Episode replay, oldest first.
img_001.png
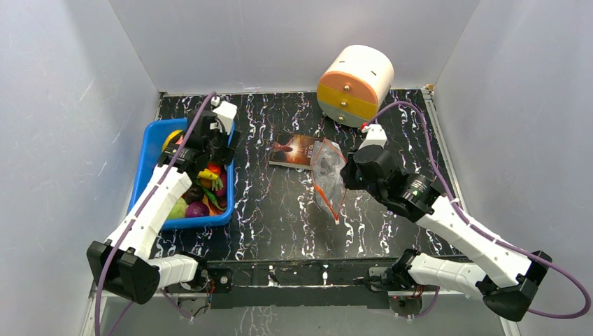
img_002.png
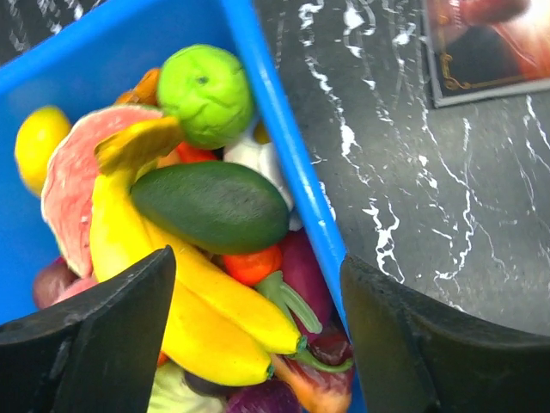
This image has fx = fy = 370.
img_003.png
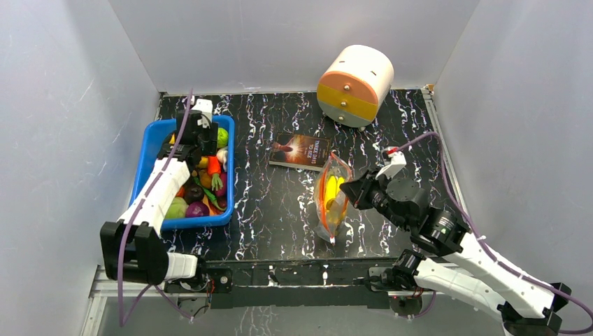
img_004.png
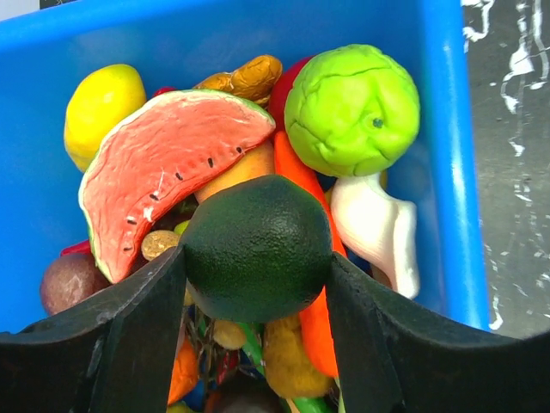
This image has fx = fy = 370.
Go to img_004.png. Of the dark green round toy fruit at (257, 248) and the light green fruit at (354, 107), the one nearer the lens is the dark green round toy fruit.
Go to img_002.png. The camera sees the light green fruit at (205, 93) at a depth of 22.6 cm.
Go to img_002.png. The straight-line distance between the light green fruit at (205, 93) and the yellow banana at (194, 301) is 12.9 cm.
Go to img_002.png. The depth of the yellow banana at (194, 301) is 23.1 cm.
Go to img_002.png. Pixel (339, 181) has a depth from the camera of 34.4 cm.
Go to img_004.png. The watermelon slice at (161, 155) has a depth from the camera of 22.1 cm.
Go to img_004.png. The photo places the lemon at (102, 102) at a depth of 23.3 cm.
